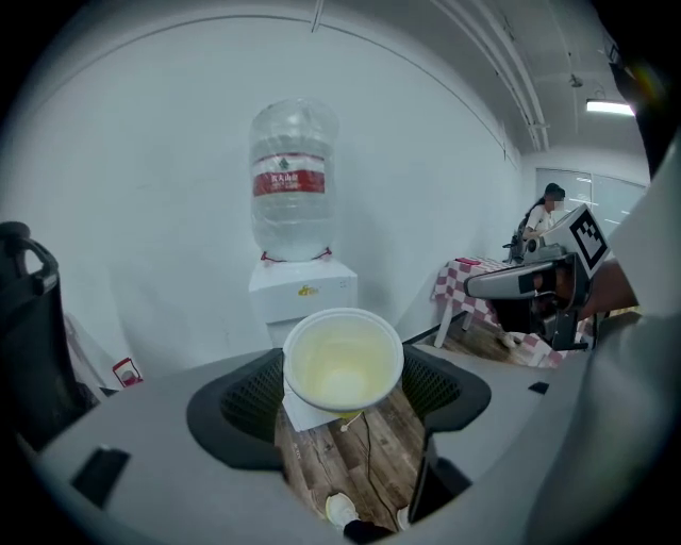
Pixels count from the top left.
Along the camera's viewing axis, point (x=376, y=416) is 68 cm out.
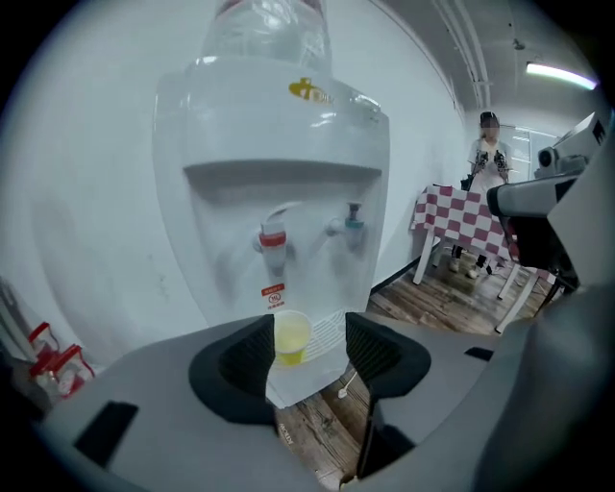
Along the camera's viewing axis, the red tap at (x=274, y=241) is 12 cm out.
